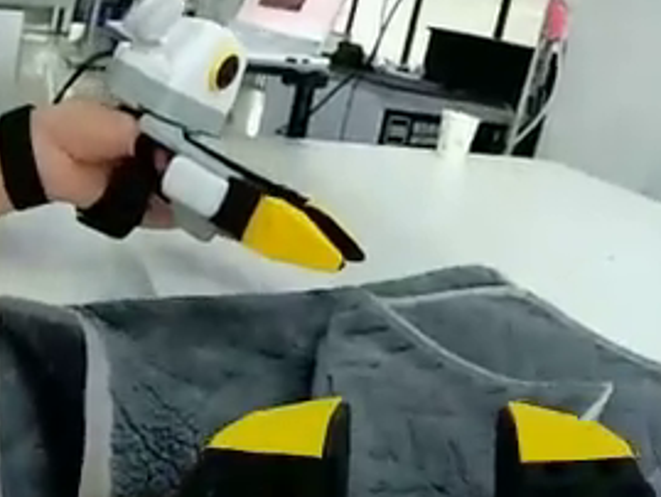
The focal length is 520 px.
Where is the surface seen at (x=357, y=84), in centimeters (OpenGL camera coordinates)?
(12.5, 79.9, -246.5)

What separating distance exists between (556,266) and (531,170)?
564 millimetres

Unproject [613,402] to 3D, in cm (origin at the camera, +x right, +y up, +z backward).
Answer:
(13.8, -8.3, -22.8)

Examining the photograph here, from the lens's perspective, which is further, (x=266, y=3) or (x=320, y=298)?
(x=266, y=3)

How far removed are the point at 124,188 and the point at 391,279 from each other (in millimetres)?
189

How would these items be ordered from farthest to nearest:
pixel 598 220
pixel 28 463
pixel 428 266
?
1. pixel 598 220
2. pixel 428 266
3. pixel 28 463

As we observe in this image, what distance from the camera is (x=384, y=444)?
7.07 inches

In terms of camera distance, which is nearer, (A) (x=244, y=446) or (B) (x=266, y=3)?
(A) (x=244, y=446)

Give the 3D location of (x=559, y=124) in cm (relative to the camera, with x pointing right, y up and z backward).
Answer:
(126.7, 67.4, -263.4)

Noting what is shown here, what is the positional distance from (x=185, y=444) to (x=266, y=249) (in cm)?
13.0

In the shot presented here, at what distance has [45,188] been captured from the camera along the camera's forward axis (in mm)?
276

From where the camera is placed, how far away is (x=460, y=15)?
391.4cm

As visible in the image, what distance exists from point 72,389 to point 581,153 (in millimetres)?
2813

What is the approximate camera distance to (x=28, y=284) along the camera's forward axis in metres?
0.277

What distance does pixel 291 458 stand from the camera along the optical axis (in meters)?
0.087

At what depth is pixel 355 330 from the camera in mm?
265

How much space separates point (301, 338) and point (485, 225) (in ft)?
1.154

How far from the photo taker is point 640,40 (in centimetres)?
218.5

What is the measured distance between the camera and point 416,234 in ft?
1.626

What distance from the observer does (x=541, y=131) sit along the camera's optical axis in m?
2.739

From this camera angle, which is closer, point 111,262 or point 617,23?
point 111,262

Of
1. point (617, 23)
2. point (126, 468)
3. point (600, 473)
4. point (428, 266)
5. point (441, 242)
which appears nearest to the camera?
point (600, 473)

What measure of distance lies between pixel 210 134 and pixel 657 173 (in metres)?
2.572
